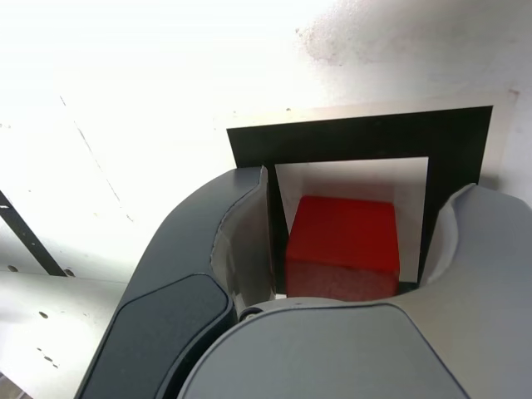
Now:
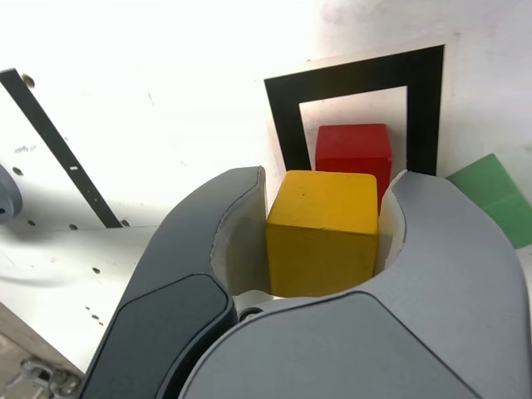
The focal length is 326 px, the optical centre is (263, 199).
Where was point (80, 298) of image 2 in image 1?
[30, 339]
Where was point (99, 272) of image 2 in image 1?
[47, 317]
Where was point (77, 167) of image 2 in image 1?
[8, 206]
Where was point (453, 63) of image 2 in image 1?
[502, 133]
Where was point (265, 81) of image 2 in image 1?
[228, 131]
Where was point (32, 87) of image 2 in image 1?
out of view
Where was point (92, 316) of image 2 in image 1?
[45, 357]
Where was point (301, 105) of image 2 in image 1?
[277, 166]
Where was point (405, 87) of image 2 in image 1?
[426, 159]
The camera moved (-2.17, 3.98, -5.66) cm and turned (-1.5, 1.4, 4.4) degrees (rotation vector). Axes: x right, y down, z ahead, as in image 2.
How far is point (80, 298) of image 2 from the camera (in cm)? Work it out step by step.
Same point in image 1: (30, 339)
Lens distortion: small
Corrected for the turn = (30, 339) rotated by (1.5, -1.4, -4.4) degrees = (32, 349)
Parallax in y = 349 - 298 = 51 px
Pixels from centre = 349 - 199 = 150 px
Depth = (focal length * move down - pixels from centre * move ahead) / parallax = (326 * 3.98 - 150 * (-5.66)) / 51 = (1297.48 - (-849)) / 51 = 2146.48 / 51 = 42.1 cm
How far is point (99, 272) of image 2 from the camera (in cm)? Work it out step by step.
Same point in image 1: (47, 317)
Lens distortion: small
Corrected for the turn = (47, 317) rotated by (1.5, -1.4, -4.4) degrees = (47, 326)
Parallax in y = 326 - 272 = 54 px
Pixels from centre = 326 - 199 = 127 px
Depth = (focal length * move down - pixels from centre * move ahead) / parallax = (326 * 3.98 - 127 * (-5.66)) / 54 = (1297.48 - (-718.82)) / 54 = 2016.3 / 54 = 37.3 cm
